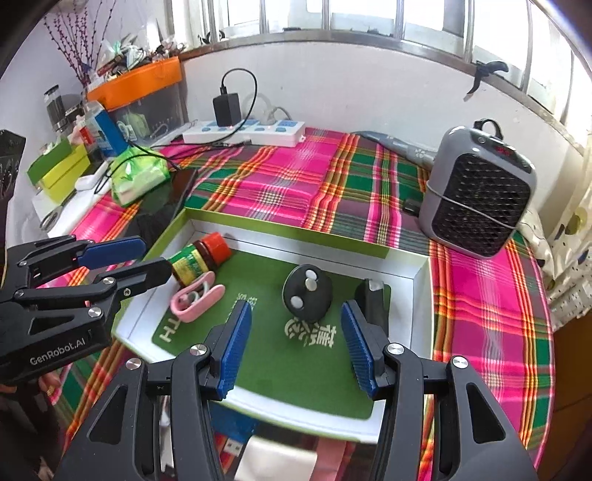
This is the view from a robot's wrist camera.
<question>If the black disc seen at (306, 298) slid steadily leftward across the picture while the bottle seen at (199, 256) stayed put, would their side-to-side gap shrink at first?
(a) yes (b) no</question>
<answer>a</answer>
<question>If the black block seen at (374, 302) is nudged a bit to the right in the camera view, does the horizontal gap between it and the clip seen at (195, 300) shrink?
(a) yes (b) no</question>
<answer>b</answer>
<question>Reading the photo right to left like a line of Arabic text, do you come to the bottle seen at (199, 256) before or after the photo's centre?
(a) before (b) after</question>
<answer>b</answer>
